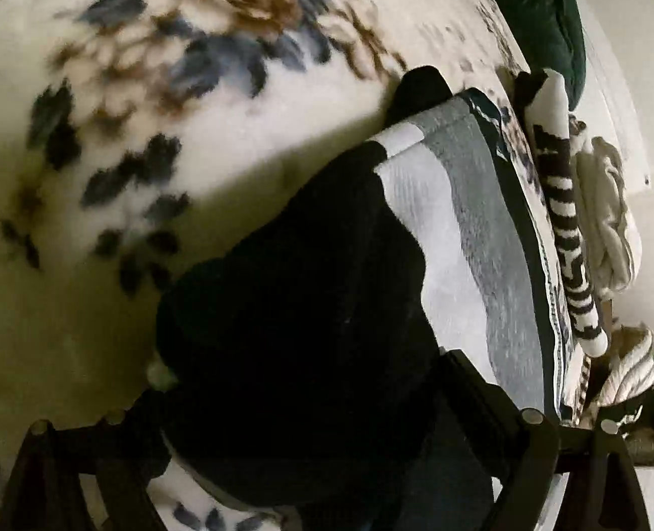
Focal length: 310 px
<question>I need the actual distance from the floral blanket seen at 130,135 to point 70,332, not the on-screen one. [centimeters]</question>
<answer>approx 6.0 cm</answer>
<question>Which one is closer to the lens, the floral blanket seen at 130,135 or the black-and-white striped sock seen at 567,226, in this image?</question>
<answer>That's the floral blanket.</answer>
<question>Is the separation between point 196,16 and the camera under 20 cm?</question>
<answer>yep</answer>
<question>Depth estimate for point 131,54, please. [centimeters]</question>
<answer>It's about 7.1 cm away.</answer>
